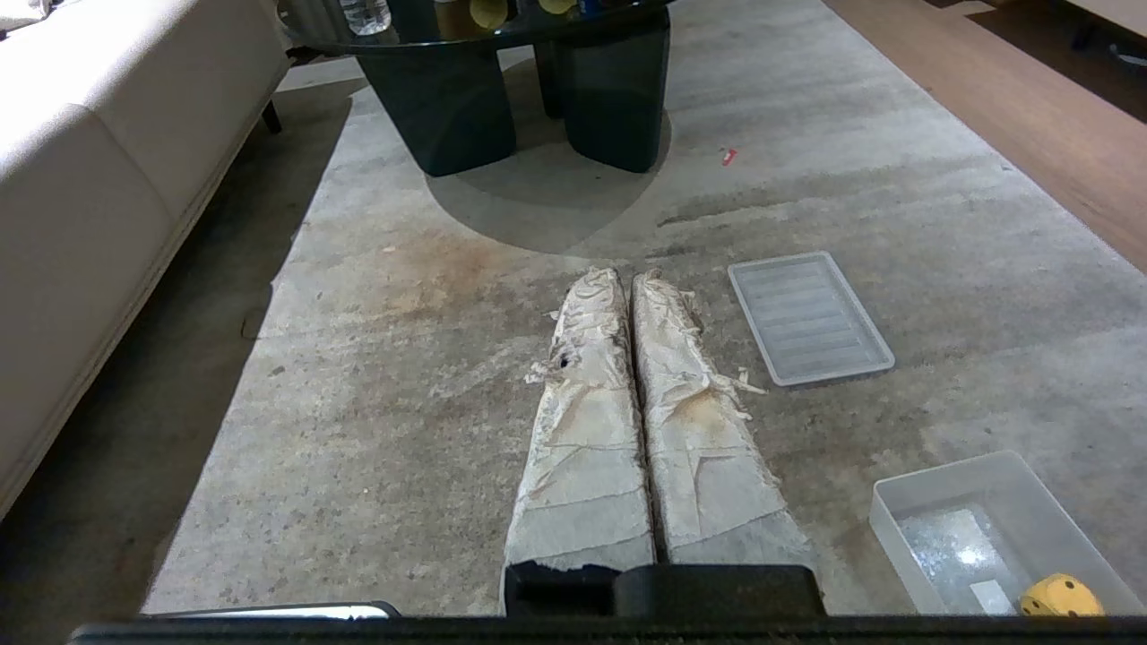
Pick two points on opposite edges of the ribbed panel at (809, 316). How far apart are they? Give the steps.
Physical size ≈ 18.9 cm
Opposite edges: (755, 339), (857, 297)
Size in pixels = √((857 - 755)² + (339 - 297)²) = 110 px
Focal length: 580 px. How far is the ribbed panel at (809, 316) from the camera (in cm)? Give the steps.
Distance = focal length × physical size / size in pixels = 580 × 18.9 / 110 = 99.7 cm
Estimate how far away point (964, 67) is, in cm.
146.2
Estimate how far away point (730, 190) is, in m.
1.224
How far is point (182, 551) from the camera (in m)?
0.828
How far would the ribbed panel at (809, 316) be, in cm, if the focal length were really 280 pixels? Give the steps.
Distance = focal length × physical size / size in pixels = 280 × 18.9 / 110 = 48.1 cm
